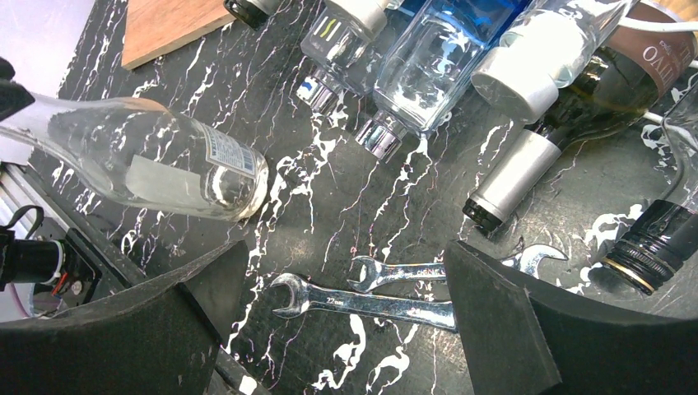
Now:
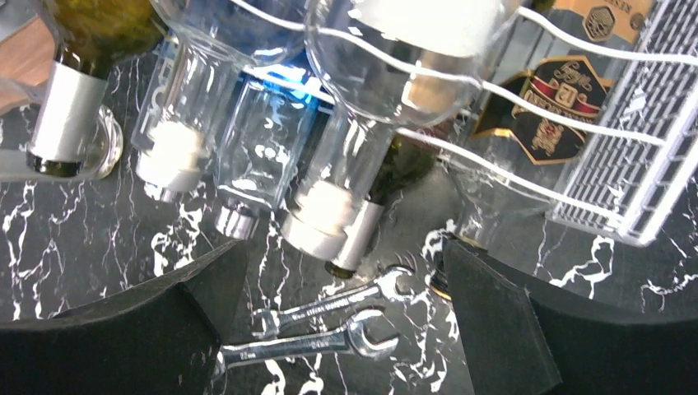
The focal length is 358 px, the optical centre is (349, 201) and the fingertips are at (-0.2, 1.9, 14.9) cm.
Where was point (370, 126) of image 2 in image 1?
out of view
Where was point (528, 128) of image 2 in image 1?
out of view
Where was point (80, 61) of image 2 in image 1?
out of view
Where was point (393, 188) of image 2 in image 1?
[577, 134]
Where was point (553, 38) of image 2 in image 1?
out of view
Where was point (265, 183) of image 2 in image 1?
[423, 102]
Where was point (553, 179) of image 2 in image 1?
out of view
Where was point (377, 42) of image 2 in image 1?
out of view
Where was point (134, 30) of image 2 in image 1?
out of view
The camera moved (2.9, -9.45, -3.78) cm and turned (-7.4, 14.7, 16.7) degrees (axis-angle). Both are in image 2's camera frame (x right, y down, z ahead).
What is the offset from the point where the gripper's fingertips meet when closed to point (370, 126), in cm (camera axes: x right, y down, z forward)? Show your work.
In image 1: out of view, so can't triangulate
Estimated depth: about 17.4 cm
Right of the camera = (x - centre x) * depth / focal length = (370 - 349) * 17.4 / 358 = 1.0 cm
Down from the camera = (y - centre y) * depth / focal length = (126 - 201) * 17.4 / 358 = -3.6 cm
From the fingertips = (right, down, depth) - fingertips = (1.0, -3.6, 17.4) - (-0.2, 1.9, 14.9) = (1.2, -5.5, 2.5) cm
Is that point where the fingertips would close? no
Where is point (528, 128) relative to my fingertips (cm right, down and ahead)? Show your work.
In image 1: out of view, so can't triangulate
Estimated depth: about 22.2 cm
Right of the camera = (x - centre x) * depth / focal length = (528 - 349) * 22.2 / 358 = 11.1 cm
Down from the camera = (y - centre y) * depth / focal length = (128 - 201) * 22.2 / 358 = -4.5 cm
From the fingertips = (right, down, depth) - fingertips = (11.1, -4.5, 22.2) - (-0.2, 1.9, 14.9) = (11.3, -6.4, 7.3) cm
Is that point where the fingertips would close? no
